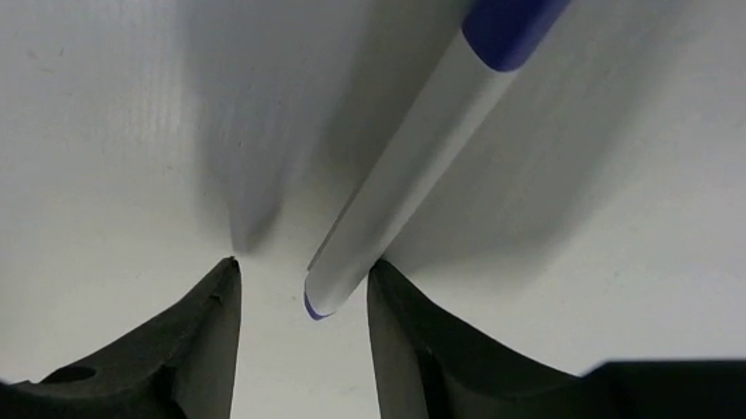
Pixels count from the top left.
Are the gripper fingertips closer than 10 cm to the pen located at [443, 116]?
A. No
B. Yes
B
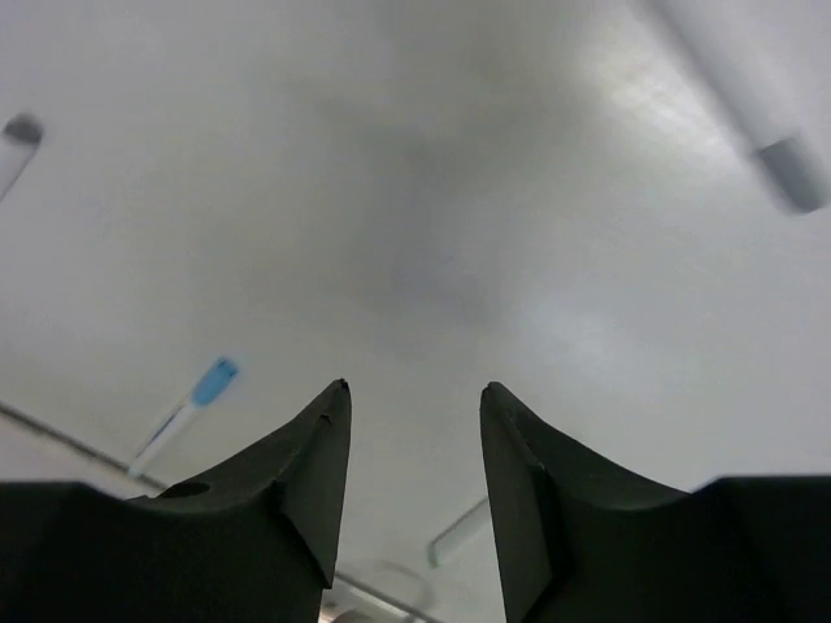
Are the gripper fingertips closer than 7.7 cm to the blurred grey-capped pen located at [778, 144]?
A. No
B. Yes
A
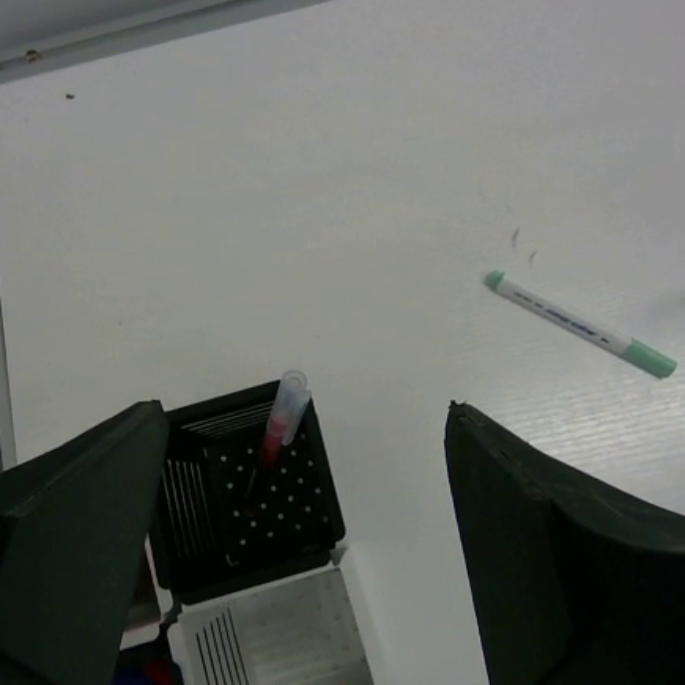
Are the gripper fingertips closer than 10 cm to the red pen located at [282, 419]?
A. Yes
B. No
B
